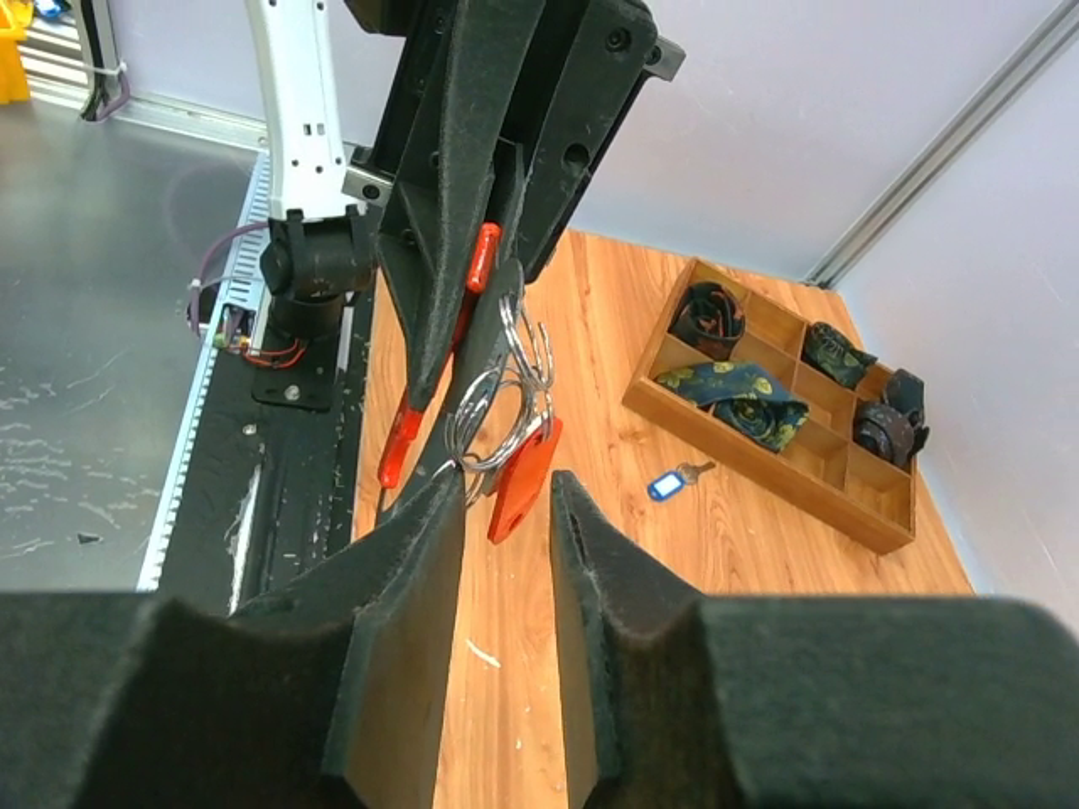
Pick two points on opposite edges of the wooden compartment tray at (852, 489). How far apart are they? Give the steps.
Physical span ≈ 35.4 cm
Edges: (656, 327), (915, 481)
Span in the image = sqrt((915 - 656)^2 + (481 - 327)^2) = 301 px
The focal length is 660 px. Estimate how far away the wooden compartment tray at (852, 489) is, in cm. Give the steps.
Distance from the camera = focal length * physical span / span in the image = 660 * 35.4 / 301 = 77.6 cm
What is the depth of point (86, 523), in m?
0.483
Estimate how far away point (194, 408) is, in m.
0.563
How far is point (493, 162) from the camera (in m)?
0.182
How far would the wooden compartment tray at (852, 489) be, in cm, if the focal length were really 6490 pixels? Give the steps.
Distance from the camera = focal length * physical span / span in the image = 6490 * 35.4 / 301 = 763.3 cm
